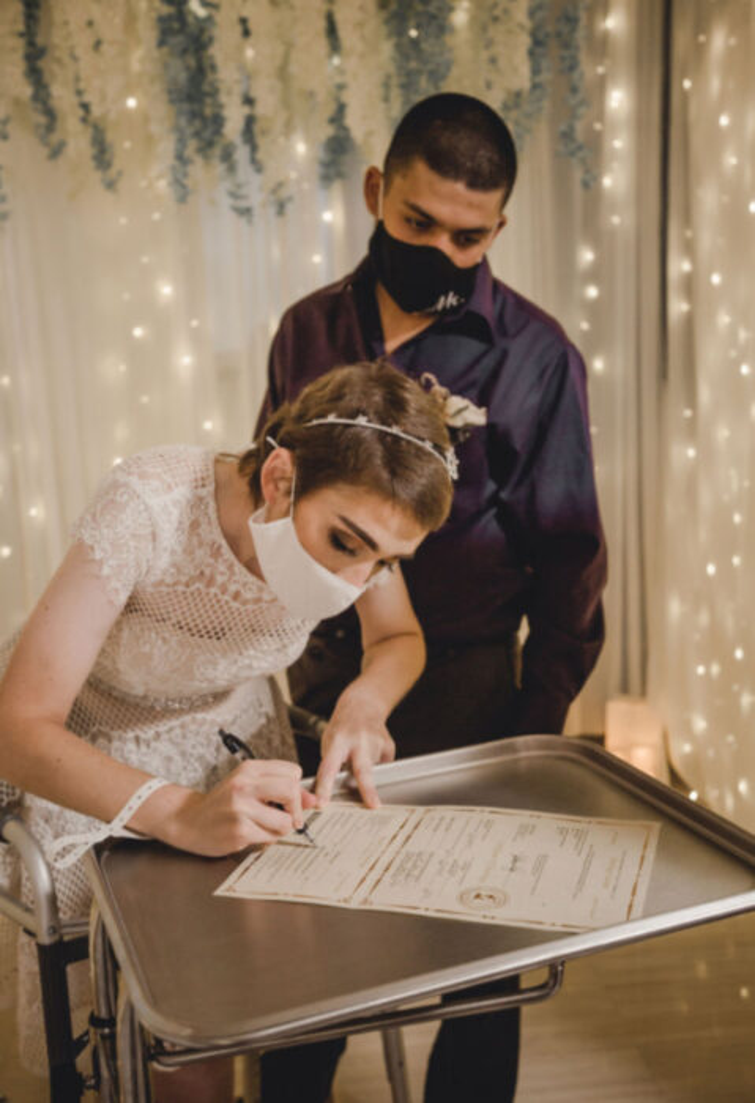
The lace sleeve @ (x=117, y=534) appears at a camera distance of 1.32 m.
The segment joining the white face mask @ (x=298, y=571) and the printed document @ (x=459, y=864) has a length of 0.32 m.
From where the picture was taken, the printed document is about 1.18 m away.
